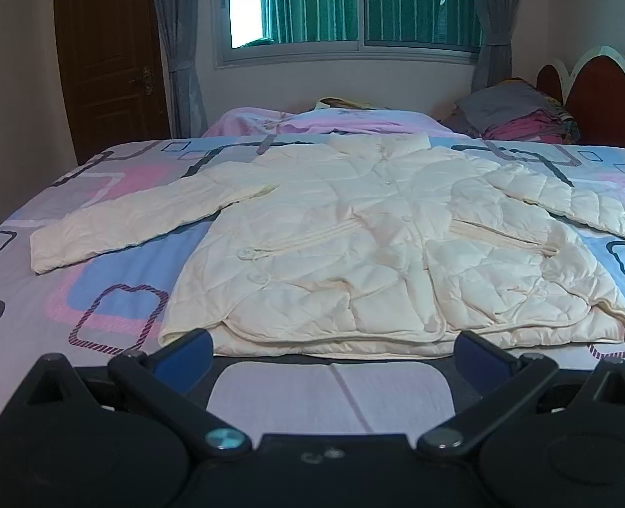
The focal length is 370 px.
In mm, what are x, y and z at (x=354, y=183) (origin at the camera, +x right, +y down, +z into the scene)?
(71, -120, 625)

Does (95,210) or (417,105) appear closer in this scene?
(95,210)

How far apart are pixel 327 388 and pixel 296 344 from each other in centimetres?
5.1

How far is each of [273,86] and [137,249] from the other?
1.819 meters

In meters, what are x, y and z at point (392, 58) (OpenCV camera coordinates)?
(0.451, -1.141, 1.930)

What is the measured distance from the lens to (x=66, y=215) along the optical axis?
1.953 feet

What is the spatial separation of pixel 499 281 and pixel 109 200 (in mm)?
621

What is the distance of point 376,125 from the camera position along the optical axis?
41.11 inches

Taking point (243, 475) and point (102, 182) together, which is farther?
point (102, 182)

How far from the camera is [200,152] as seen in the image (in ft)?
2.766

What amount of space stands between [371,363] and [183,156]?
0.702 metres

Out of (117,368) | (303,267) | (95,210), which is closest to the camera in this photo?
(117,368)

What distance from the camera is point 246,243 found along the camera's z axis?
1.528ft

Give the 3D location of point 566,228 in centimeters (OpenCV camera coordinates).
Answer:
(35.5, -3.4, 43.4)

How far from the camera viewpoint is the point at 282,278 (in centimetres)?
40.0

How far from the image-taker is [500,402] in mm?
70

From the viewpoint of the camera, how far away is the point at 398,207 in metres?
0.494

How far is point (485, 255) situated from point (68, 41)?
2.711 m

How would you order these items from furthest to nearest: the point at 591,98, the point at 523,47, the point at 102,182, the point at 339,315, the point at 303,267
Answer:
1. the point at 523,47
2. the point at 591,98
3. the point at 102,182
4. the point at 303,267
5. the point at 339,315

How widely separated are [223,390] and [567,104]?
2131mm

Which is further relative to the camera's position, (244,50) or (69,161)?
(69,161)

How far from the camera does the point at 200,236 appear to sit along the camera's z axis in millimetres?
519

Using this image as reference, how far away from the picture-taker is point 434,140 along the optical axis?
2.851 feet
